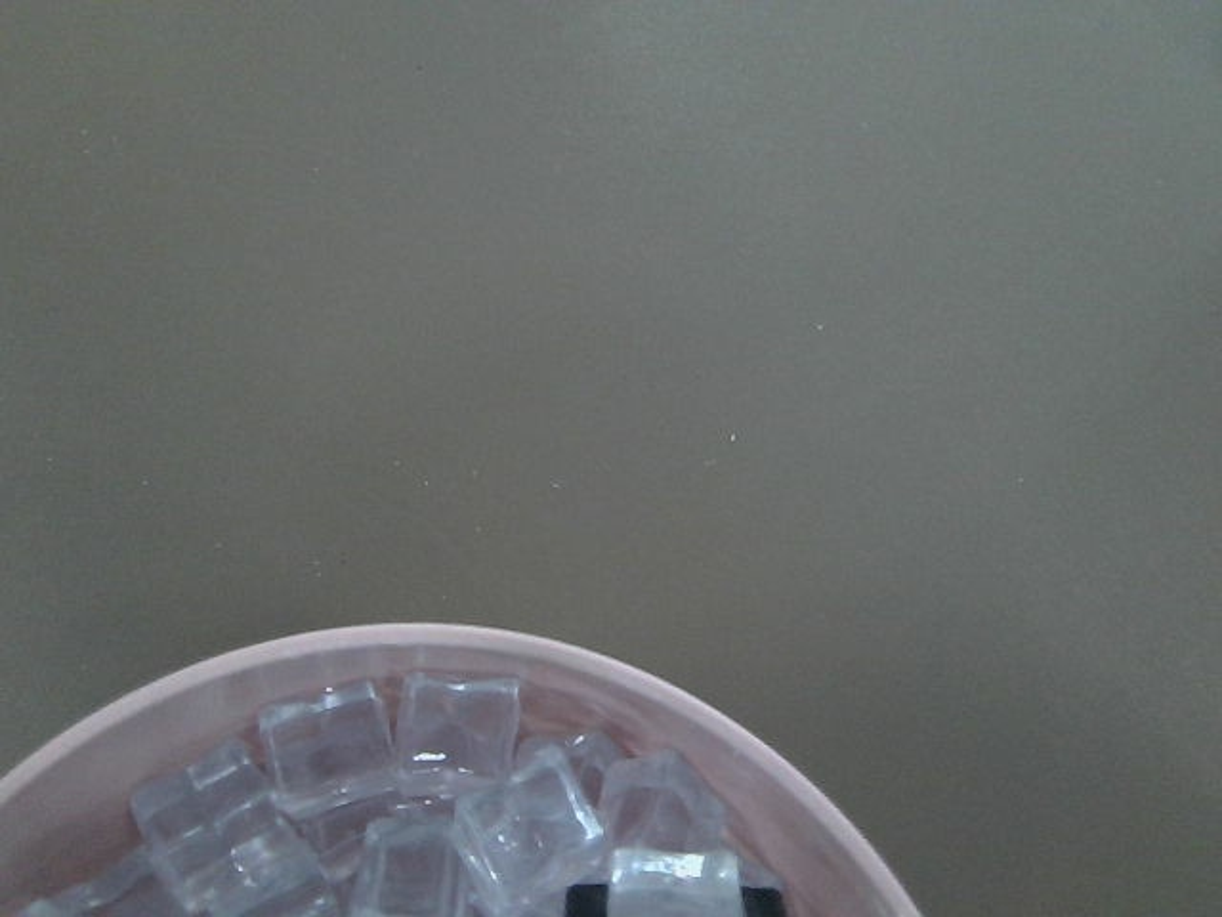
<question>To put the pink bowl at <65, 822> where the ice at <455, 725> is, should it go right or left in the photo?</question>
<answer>right</answer>
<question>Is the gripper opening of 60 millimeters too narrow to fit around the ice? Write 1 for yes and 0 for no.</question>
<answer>0</answer>
